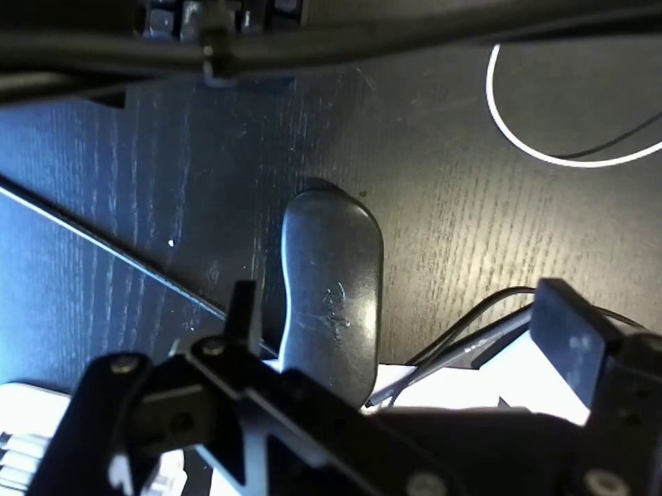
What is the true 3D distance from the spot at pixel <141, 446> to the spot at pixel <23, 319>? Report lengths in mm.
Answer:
348mm
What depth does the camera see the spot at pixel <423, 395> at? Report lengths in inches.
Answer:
15.7in.
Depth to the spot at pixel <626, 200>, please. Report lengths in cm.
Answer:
Estimated at 38.8cm.
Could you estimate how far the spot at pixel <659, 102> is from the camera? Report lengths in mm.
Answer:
Maybe 377mm.
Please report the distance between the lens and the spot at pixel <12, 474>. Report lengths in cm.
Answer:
Around 37.6cm.
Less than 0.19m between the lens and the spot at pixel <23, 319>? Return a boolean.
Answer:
false
